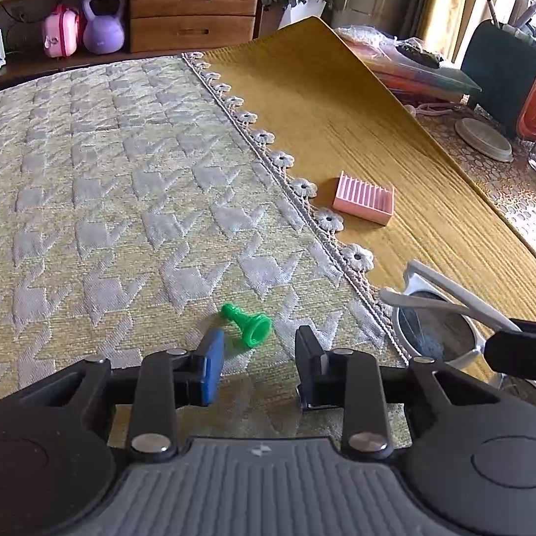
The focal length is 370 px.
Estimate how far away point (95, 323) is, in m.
0.170
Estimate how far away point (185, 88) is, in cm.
35.5
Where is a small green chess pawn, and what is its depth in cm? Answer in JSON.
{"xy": [248, 324], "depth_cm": 17.5}
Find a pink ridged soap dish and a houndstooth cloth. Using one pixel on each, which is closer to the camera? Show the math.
Pink ridged soap dish: pixel (364, 199), depth ~ 25.6 cm
Houndstooth cloth: pixel (66, 213), depth ~ 21.8 cm
Depths: 21.8 < 25.6
Answer: houndstooth cloth
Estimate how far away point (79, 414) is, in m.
0.063
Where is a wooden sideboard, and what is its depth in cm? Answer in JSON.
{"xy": [190, 16], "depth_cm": 121.2}
